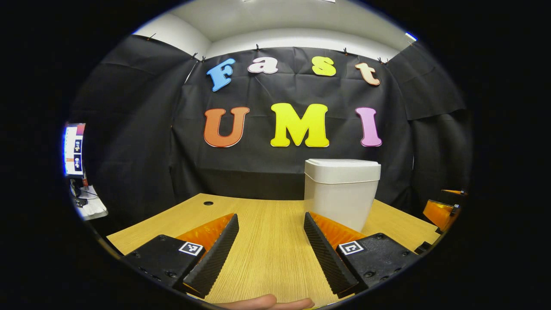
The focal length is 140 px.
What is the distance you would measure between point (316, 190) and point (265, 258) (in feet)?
0.70

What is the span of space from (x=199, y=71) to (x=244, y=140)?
77.5 cm

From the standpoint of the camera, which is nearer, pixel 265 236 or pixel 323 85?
pixel 265 236

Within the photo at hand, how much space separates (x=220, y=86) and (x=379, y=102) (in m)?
1.07

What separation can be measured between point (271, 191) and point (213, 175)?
34.7cm

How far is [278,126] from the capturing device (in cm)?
74.1

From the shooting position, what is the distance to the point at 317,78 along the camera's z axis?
726 mm

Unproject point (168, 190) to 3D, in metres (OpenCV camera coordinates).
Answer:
(-0.671, 0.233, 0.661)

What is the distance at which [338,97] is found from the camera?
2.328ft

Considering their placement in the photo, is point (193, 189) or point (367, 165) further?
point (193, 189)

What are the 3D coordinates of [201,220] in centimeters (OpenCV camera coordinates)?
(-24.3, 23.7, 37.0)

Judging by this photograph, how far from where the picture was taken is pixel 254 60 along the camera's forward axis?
30.09 inches

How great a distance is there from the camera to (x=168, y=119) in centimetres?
65.3

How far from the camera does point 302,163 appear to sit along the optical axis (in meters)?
0.71

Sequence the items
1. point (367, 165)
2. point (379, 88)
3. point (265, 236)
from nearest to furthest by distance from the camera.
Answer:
1. point (367, 165)
2. point (265, 236)
3. point (379, 88)

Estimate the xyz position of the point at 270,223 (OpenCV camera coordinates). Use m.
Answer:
(-0.014, 0.244, 0.405)

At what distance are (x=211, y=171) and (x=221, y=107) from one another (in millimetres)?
438

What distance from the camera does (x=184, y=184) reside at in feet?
2.39

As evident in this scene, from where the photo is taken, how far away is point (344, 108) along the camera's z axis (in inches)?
27.65

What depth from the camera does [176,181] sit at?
707mm

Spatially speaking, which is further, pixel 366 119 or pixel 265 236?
pixel 366 119

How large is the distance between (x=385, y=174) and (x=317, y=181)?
77.5 centimetres

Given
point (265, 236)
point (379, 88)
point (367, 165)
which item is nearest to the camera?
point (367, 165)
